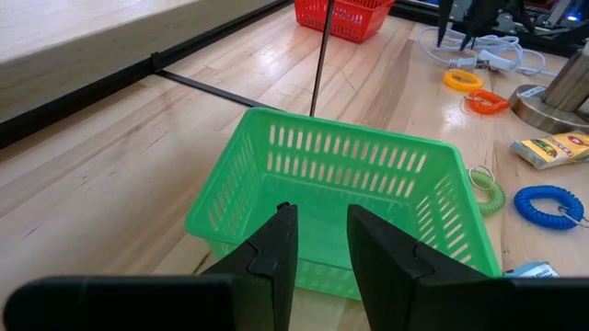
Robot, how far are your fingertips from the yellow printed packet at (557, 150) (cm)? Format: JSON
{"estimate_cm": 31}
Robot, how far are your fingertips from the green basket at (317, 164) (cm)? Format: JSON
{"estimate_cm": 13}
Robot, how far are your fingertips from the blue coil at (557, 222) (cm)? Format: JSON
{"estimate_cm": 24}
